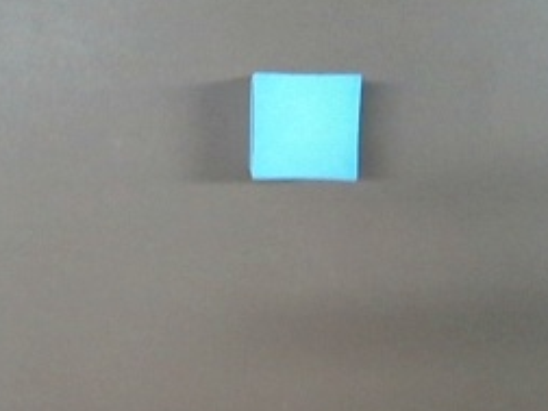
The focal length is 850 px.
From the lens, the blue block is about 0.481 metres away.
Measured across, the blue block comes to 0.061 metres.
